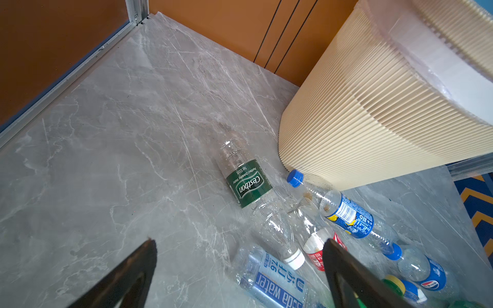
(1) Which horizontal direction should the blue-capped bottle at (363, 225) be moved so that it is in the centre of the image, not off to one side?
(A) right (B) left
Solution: (B)
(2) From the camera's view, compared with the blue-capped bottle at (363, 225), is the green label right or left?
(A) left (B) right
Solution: (A)
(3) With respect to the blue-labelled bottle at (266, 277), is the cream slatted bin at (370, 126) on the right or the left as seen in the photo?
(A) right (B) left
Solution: (A)
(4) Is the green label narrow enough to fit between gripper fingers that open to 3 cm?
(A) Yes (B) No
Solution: (B)
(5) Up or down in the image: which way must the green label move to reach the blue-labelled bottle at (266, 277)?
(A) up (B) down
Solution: (B)
